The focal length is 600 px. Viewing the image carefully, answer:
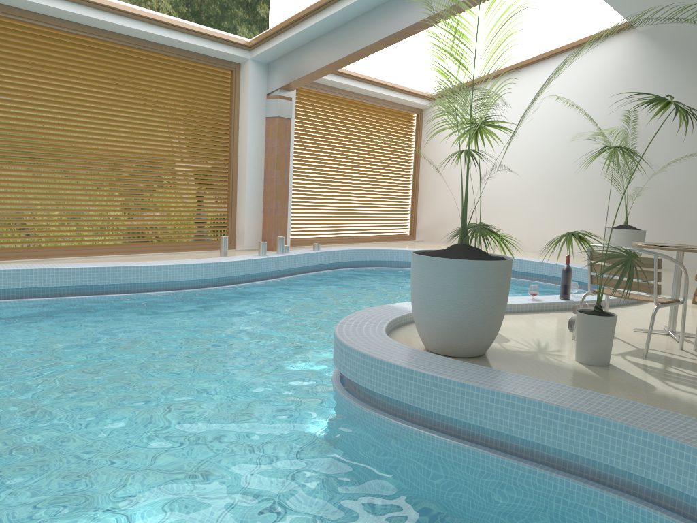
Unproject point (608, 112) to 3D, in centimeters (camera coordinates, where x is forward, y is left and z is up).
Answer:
(1122, -483, 276)

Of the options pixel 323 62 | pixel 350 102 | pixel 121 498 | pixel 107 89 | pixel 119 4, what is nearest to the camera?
pixel 121 498

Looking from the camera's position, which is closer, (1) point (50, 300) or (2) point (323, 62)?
(1) point (50, 300)

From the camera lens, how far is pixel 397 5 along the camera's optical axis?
816 cm

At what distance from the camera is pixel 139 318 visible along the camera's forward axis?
18.8 ft

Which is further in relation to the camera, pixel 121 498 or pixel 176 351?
pixel 176 351

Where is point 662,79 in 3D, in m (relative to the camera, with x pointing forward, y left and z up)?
(10.60, -5.52, 3.20)

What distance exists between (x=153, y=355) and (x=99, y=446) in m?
1.61

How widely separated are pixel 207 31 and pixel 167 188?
94.1 inches

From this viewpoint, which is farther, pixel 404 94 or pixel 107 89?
pixel 404 94

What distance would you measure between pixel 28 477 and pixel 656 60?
1146cm

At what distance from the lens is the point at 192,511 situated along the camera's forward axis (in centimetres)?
237

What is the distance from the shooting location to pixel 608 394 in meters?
3.26

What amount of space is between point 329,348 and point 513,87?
927 centimetres

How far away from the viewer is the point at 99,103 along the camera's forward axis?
8.29 m

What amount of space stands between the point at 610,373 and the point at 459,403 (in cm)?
116

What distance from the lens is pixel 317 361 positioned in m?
4.54

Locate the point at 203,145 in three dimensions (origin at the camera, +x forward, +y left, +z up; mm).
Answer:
(9626, 2307, 1851)

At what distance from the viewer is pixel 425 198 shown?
45.6 feet

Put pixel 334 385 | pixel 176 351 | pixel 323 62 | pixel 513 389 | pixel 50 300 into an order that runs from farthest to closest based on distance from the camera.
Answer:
pixel 323 62 > pixel 50 300 > pixel 176 351 > pixel 334 385 > pixel 513 389

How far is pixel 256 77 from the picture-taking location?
9.73 meters

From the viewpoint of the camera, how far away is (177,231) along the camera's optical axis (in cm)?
1926

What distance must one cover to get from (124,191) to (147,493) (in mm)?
6950
